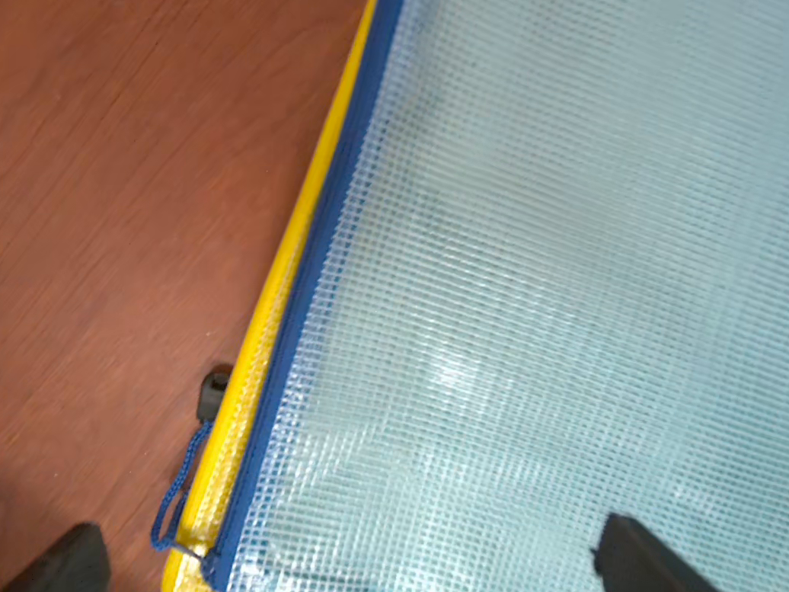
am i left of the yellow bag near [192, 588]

nope

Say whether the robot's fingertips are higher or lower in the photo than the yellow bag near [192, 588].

higher

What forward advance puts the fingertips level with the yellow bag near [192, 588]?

1.7 in

